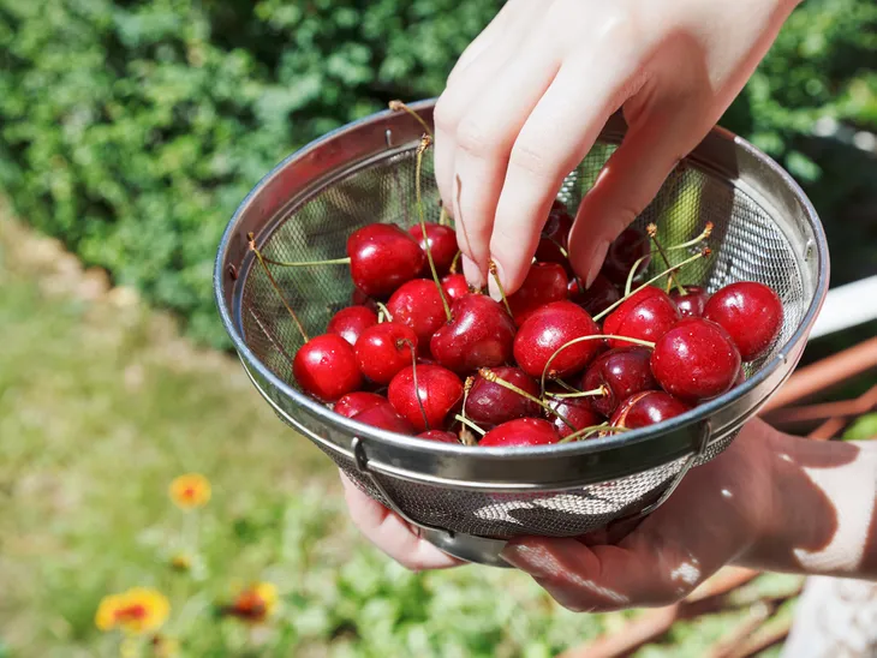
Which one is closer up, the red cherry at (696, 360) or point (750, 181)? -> the red cherry at (696, 360)
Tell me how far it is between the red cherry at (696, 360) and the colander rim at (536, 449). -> approximately 6.7 centimetres
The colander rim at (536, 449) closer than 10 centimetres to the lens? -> no
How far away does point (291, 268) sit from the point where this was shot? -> approximately 43.1 centimetres
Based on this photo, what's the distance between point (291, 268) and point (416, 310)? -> approximately 5.7 centimetres
